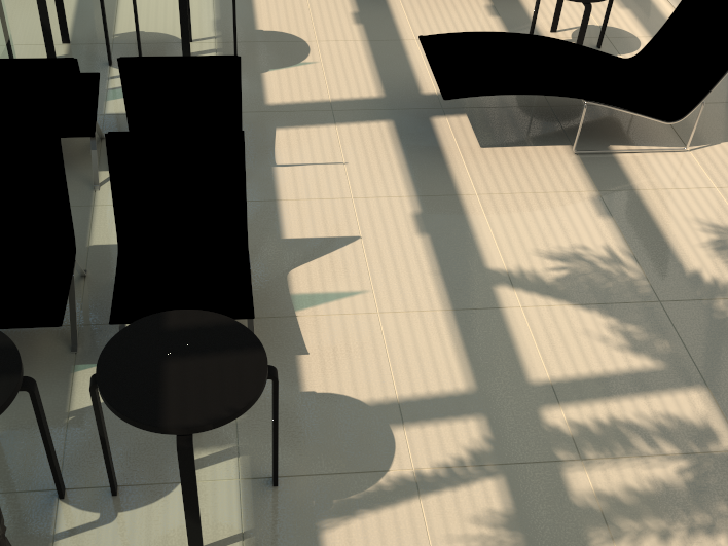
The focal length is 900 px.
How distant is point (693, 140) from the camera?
22.3 feet

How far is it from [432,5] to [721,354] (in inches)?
180

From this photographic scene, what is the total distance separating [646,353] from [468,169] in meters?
1.94

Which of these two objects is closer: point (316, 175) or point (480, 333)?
point (480, 333)

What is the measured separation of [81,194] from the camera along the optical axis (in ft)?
18.9

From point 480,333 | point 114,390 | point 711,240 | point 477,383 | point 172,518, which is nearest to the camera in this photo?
point 114,390

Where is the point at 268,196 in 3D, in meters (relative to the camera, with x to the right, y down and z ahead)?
(-0.61, -0.48, 5.88)

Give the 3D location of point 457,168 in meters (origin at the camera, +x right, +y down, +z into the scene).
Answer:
(0.62, -0.69, 6.29)

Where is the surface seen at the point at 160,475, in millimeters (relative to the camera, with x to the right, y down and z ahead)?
(-940, 932, 4026)

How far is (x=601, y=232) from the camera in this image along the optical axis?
19.0 feet

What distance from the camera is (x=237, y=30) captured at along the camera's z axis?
7760mm

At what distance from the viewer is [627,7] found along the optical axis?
858 centimetres

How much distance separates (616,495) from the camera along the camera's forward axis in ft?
13.6

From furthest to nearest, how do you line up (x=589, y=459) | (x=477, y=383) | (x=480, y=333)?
(x=480, y=333), (x=477, y=383), (x=589, y=459)

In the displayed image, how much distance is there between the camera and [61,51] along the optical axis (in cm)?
728

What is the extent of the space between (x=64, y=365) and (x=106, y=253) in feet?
3.15

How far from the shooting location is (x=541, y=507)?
4048mm

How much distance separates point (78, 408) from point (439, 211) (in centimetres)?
266

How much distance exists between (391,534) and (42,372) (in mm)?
1990

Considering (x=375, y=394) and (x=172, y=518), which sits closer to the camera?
(x=172, y=518)

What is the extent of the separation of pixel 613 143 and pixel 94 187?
362 centimetres

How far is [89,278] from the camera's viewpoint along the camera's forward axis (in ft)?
16.8

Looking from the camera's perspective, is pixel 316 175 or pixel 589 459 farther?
pixel 316 175
